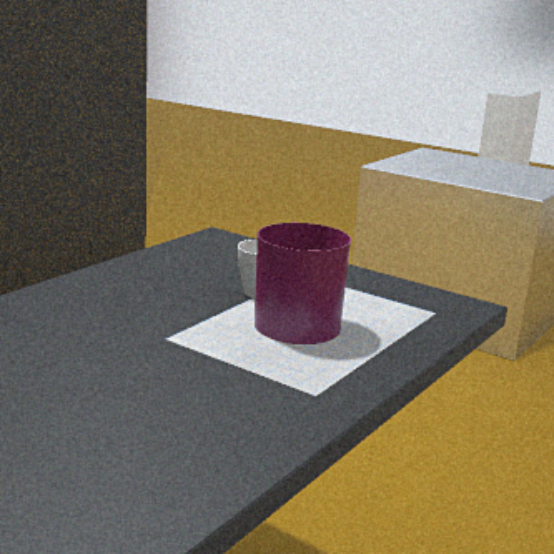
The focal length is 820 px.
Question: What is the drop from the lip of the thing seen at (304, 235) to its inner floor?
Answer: 4.6 inches

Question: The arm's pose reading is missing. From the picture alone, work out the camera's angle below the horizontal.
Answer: 20 degrees

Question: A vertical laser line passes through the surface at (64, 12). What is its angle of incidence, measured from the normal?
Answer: 90 degrees

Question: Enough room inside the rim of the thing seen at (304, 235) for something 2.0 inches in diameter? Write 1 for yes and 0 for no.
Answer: 1

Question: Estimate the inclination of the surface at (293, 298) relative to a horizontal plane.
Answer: 89 degrees

